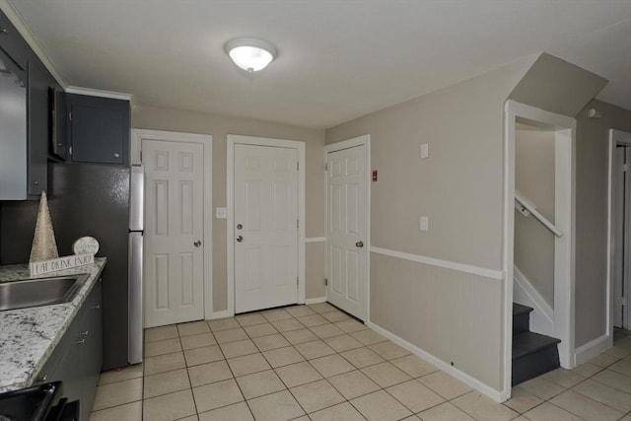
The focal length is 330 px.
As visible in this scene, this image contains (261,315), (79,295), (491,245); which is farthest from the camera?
(261,315)

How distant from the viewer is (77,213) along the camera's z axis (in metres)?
2.50

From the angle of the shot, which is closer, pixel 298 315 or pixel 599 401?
pixel 599 401

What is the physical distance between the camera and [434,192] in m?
2.81

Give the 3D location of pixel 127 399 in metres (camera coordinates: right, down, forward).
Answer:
(-1.27, 1.28, 2.26)

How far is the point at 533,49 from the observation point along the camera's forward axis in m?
2.04

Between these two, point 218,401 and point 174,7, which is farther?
point 218,401

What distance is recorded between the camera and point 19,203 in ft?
7.75

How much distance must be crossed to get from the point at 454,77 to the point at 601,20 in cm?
90

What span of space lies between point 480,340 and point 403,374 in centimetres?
65

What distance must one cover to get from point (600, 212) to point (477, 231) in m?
1.53

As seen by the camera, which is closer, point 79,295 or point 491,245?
point 79,295

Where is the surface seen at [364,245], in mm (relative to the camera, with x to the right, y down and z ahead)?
(536, 379, 3660)

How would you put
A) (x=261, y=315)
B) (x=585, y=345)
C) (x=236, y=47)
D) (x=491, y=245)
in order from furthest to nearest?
(x=261, y=315) → (x=585, y=345) → (x=491, y=245) → (x=236, y=47)

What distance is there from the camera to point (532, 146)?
3.08 meters

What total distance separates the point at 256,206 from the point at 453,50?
104 inches

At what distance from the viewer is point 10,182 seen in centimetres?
171

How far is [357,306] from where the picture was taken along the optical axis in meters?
3.80

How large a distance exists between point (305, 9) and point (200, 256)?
2.82m

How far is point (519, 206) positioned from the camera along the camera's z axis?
311cm

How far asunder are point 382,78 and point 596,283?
8.83 feet

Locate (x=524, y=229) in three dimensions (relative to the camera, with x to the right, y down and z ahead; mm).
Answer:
(1975, 177, 3156)

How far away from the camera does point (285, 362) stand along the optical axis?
2805mm
